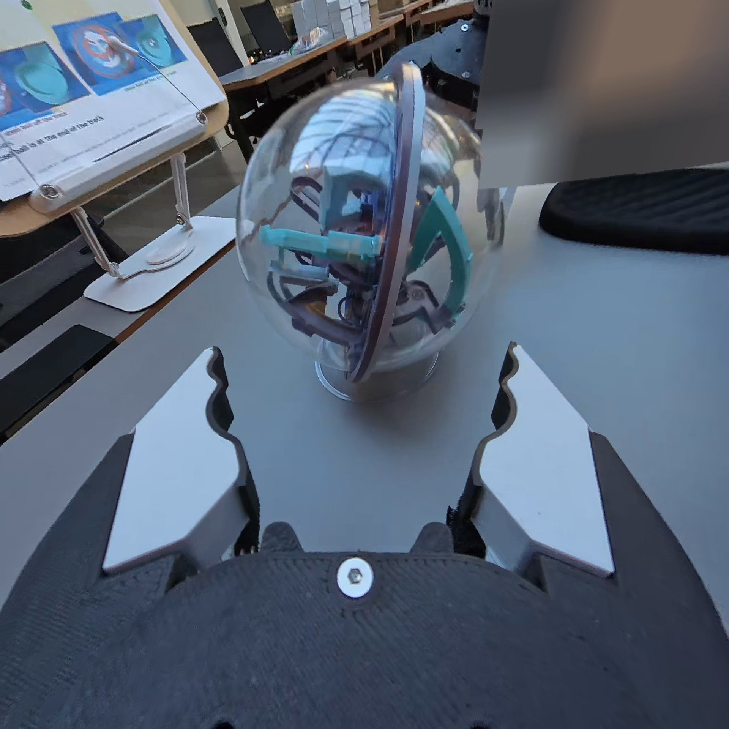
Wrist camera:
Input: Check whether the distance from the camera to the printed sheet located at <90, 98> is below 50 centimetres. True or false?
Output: true
